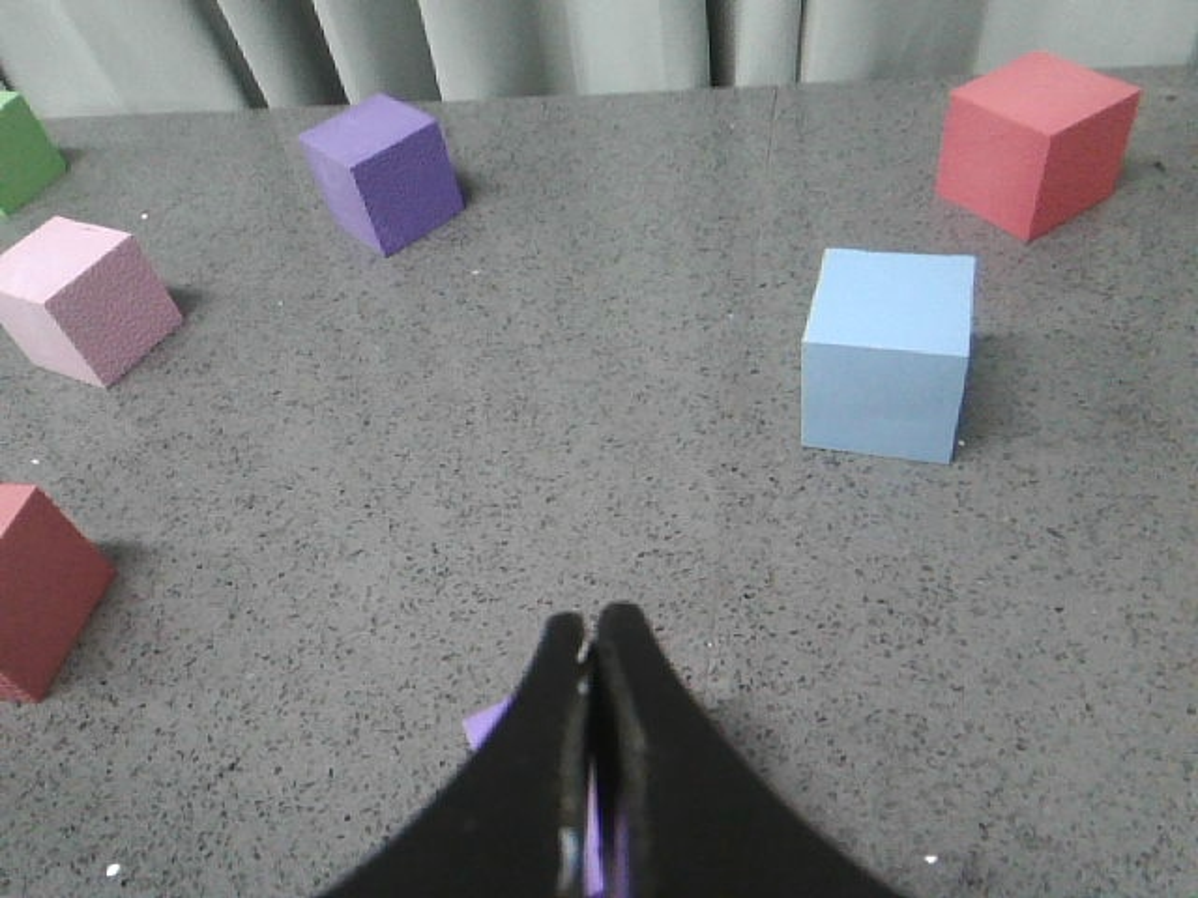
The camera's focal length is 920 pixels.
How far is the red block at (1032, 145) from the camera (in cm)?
45.5
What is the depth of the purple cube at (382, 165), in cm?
51.8
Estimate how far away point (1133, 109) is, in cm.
44.3
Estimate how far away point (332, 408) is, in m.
0.456
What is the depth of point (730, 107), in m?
0.597
